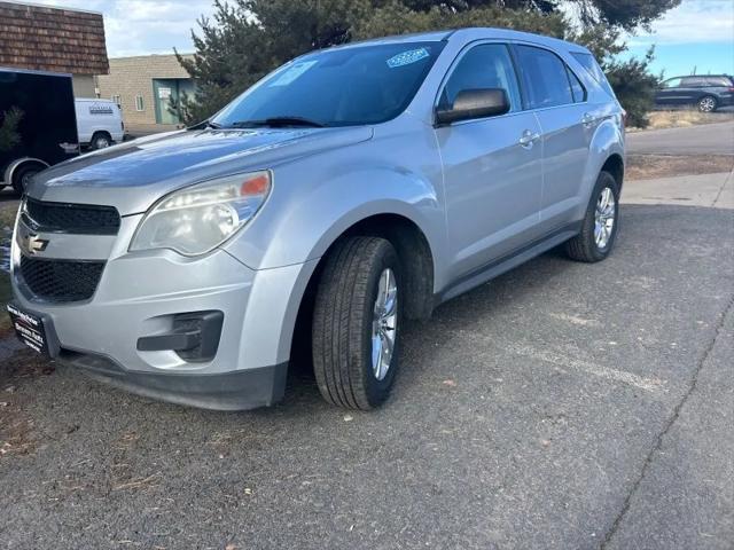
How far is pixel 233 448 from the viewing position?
10.3 ft

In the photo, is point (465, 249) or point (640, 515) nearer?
point (640, 515)

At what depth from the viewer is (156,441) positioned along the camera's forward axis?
10.5ft

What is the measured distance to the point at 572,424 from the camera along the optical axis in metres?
3.29

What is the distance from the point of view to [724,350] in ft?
13.7

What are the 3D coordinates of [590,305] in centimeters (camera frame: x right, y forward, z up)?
(161, 502, -22)

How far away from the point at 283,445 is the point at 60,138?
12.1 meters

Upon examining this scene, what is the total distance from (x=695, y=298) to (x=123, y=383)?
13.5 feet

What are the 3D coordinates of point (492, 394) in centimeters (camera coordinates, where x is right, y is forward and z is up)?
(65, 362, -62)

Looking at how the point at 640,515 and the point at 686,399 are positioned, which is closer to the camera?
the point at 640,515

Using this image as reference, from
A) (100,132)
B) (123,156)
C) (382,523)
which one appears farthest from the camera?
(100,132)

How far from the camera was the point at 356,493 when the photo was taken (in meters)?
2.79

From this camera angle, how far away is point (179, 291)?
9.12 ft

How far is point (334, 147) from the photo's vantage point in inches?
130

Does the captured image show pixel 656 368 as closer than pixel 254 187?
No

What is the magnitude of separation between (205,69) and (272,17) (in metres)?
1.49

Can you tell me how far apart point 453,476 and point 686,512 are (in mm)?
889

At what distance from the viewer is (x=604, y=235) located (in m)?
6.24

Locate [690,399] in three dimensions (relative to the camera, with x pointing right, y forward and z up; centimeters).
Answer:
(165, 354, -63)

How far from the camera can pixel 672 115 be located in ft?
101

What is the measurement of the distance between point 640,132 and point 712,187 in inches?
624

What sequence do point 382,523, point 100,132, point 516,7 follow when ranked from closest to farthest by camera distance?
1. point 382,523
2. point 516,7
3. point 100,132

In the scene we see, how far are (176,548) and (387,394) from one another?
1.33 metres
